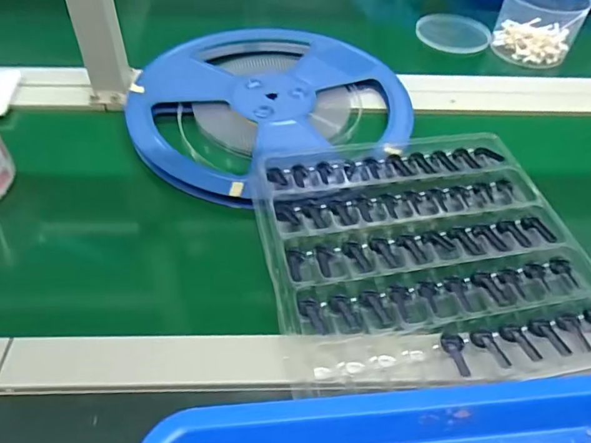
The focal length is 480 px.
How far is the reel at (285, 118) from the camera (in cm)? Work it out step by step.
Opposite edges: (140, 158), (376, 58)
Actual span ≈ 30.0 cm
Span in pixels = √((376 − 140)² + (158 − 58)²) = 256 px
Distance from the camera = focal length × actual span / span in pixels = 480 × 30.0 / 256 = 56.2 cm
